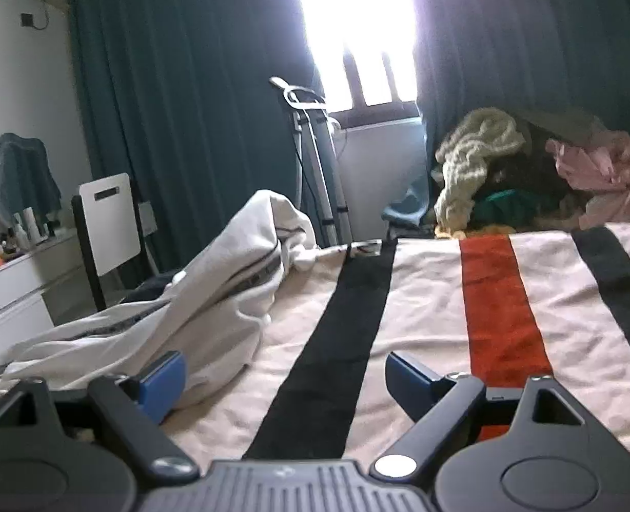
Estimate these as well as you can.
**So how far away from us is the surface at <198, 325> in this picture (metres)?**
0.41 m or so.

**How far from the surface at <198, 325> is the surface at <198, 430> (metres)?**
Estimated: 0.12 m.

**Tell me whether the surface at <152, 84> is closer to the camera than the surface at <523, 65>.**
no

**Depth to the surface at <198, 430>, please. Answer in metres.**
Roughly 0.35 m from the viewpoint.

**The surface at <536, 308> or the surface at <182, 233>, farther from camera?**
The farther one is the surface at <182, 233>.

